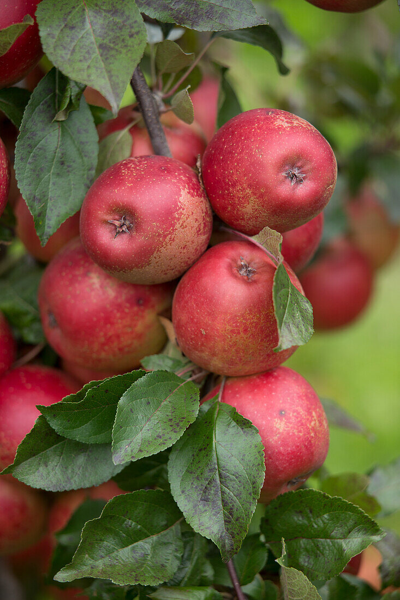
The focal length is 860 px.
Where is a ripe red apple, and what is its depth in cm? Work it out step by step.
Location: (281, 425)
Opposite edges: (260, 373), (304, 480)
Apparent span = sqrt((304 - 260)**2 + (480 - 373)**2) = 116 px
Physical span ~ 6.2 cm
Depth = focal length * physical span / apparent span = 860 * 6.2 / 116 = 46.0 cm
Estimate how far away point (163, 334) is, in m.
0.514
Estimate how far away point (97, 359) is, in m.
0.504
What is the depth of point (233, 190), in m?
0.448
